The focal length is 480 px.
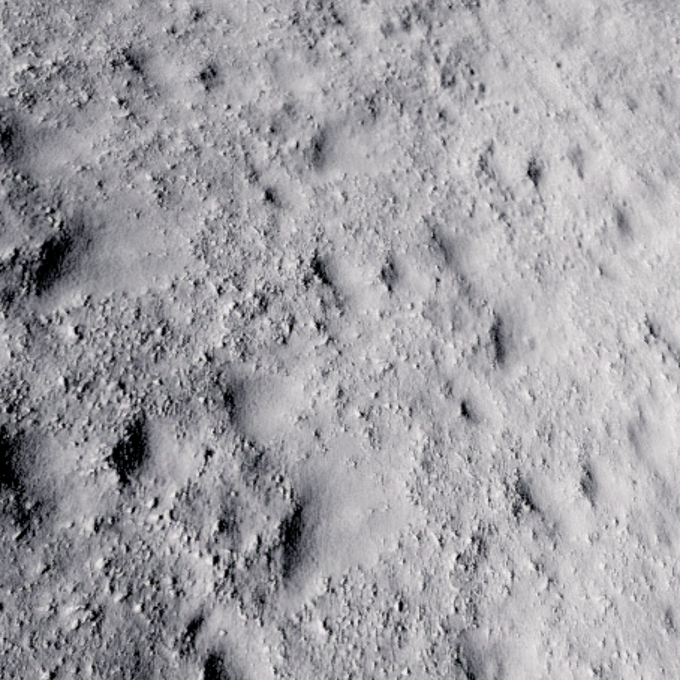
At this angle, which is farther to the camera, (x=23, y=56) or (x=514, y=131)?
(x=514, y=131)

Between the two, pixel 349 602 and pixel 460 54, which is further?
pixel 460 54

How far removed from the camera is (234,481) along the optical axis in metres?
5.28

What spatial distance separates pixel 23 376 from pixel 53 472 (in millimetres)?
1049

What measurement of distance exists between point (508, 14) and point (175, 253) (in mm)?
10216

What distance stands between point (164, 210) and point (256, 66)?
3394 millimetres

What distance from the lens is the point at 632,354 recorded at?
7550mm

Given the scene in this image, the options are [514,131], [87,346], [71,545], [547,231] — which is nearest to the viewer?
[71,545]

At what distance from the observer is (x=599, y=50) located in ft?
37.9

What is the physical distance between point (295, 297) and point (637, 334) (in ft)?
19.1

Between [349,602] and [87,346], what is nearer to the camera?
[349,602]

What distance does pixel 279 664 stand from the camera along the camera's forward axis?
4621 mm

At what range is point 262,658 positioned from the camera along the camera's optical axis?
4.61m

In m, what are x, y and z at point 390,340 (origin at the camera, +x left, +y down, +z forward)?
(-0.72, 0.02, 6.60)

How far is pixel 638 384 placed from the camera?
23.9 feet

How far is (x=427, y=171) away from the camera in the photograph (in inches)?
327

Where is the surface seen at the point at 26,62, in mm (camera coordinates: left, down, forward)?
(4013, -3572, 6845)

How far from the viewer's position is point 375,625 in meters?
4.97

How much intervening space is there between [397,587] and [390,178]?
6086 millimetres

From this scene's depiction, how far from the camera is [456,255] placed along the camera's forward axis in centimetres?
763

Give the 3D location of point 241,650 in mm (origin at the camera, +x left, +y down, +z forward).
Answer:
(935, 3023, 4602)

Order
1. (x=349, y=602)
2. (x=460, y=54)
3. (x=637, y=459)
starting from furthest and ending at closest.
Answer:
(x=460, y=54)
(x=637, y=459)
(x=349, y=602)

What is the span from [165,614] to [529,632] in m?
4.03
